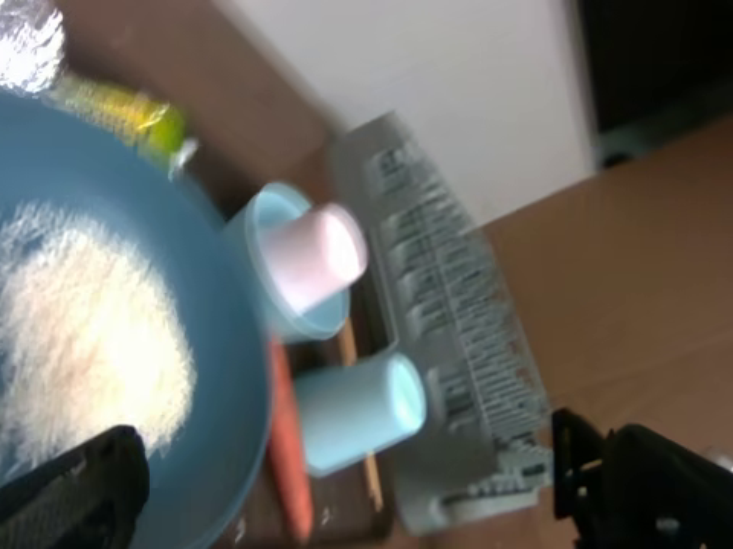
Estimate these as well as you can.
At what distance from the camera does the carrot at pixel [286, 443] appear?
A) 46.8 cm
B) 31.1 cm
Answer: B
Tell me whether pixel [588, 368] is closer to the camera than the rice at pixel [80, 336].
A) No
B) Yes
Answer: A
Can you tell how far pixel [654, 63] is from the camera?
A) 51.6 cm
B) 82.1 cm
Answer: B
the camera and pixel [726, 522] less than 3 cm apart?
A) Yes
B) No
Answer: B
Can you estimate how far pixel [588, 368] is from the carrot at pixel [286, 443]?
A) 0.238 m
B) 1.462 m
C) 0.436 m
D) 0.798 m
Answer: D
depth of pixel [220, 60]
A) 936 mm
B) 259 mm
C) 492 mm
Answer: C
